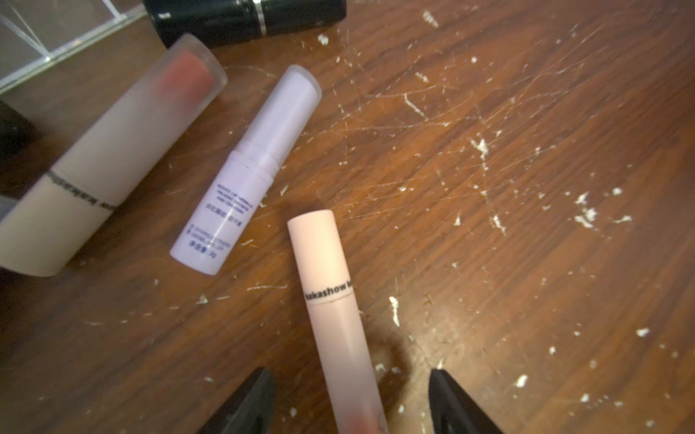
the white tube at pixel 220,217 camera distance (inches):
3.4
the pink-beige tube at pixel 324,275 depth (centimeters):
9.0
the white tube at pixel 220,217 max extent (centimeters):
8.3
